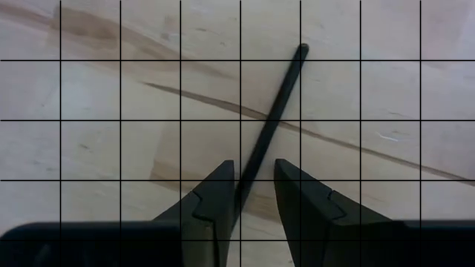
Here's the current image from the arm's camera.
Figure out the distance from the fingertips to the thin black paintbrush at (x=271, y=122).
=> 25 mm
